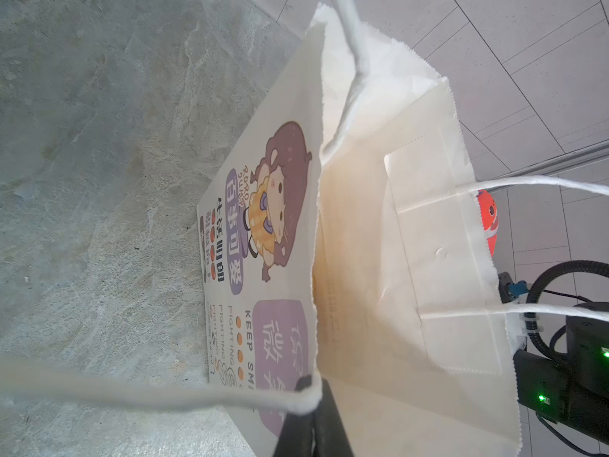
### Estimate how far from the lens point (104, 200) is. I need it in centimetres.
Looks like 28.3 centimetres.

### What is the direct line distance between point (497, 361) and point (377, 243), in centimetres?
My estimate is 12.4 centimetres.

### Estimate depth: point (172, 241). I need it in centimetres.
The camera is 31.1 centimetres from point (172, 241).

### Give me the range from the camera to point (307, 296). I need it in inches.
Depth: 4.0 inches.

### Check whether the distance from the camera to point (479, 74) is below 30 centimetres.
no

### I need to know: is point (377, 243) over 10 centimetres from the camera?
yes

